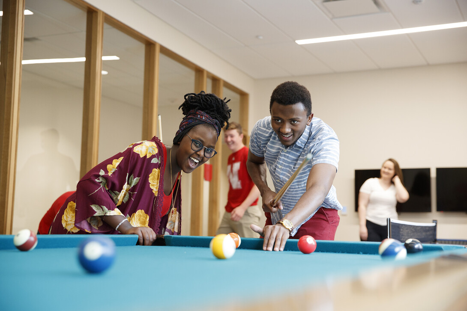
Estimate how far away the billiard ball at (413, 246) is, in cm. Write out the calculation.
Opposite edges: (404, 245), (422, 245)
Physical size ≈ 6.0 cm
Apparent size = 422 - 404 = 18 px
Focal length ≈ 450 px
Depth = focal length * physical size / apparent size = 450 * 6.0 / 18 = 150.0 cm
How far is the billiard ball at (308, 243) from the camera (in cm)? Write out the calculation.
Opposite edges: (297, 244), (316, 244)
Physical size ≈ 6.8 cm
Apparent size = 316 - 297 = 19 px
Depth = focal length * physical size / apparent size = 450 * 6.8 / 19 = 161.1 cm
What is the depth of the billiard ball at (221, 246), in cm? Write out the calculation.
Opposite edges: (209, 247), (235, 247)
Physical size ≈ 7.6 cm
Apparent size = 235 - 209 = 26 px
Depth = focal length * physical size / apparent size = 450 * 7.6 / 26 = 131.5 cm
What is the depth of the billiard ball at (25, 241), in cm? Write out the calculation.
Opposite edges: (13, 240), (37, 240)
Physical size ≈ 7.8 cm
Apparent size = 37 - 13 = 24 px
Depth = focal length * physical size / apparent size = 450 * 7.8 / 24 = 146.2 cm
